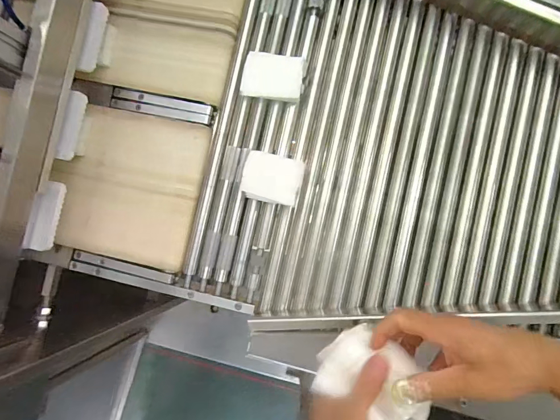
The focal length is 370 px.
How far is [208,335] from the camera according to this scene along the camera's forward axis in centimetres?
138.7

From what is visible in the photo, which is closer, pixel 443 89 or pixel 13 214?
pixel 13 214

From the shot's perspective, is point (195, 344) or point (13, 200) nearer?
point (13, 200)

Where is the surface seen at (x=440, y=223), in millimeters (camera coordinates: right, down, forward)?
(255, 22, 595)

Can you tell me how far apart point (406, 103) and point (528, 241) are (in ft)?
0.938

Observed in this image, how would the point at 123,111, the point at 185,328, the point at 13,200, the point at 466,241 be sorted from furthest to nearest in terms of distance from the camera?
1. the point at 185,328
2. the point at 123,111
3. the point at 466,241
4. the point at 13,200

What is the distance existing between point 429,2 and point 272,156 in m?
0.355

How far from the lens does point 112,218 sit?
0.645m

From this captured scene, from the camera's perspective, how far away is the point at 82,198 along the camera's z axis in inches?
25.04

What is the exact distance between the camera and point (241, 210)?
637mm

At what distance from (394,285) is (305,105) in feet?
1.074

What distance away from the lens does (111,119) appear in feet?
2.133

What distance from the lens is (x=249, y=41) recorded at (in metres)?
0.647

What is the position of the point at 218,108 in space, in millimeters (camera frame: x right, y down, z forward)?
(-108, -177, 652)

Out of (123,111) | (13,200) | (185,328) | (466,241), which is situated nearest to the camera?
(13,200)

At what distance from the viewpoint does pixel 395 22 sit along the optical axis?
24.25 inches

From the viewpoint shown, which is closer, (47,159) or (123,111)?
(47,159)

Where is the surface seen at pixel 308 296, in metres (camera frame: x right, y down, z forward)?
(0.047, 0.142, 0.616)

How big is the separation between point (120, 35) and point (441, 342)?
681 mm

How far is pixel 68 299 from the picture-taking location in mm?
741

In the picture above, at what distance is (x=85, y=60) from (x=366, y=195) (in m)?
0.501

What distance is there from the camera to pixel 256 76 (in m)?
0.629

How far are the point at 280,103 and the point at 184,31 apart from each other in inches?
8.74
